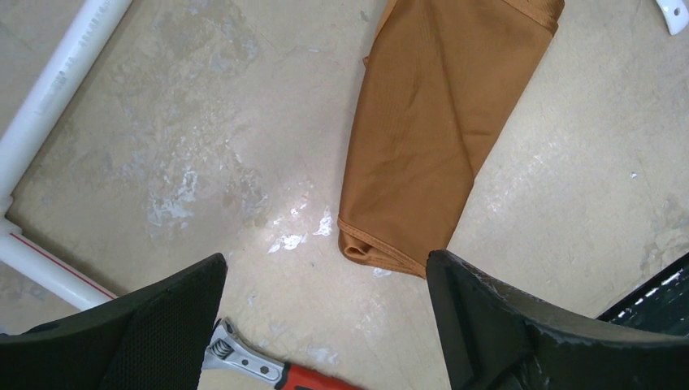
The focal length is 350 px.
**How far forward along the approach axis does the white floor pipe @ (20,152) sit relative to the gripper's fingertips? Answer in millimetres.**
154

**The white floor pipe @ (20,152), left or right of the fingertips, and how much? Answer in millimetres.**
282 to the left

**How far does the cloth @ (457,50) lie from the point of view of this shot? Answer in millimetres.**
290

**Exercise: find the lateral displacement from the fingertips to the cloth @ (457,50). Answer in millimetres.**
98 to the right

